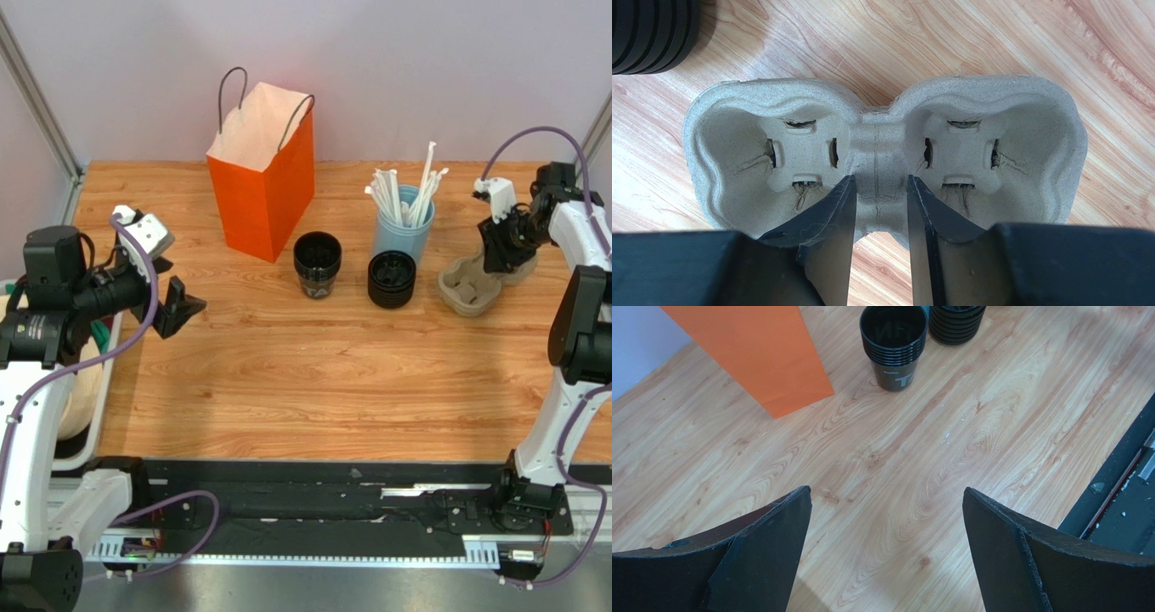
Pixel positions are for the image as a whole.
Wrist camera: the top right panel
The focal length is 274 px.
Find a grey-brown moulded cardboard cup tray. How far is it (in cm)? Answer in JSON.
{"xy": [1020, 89], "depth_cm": 13.2}
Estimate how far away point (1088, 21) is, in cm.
17.9
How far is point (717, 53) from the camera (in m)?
0.20
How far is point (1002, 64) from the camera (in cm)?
19.1
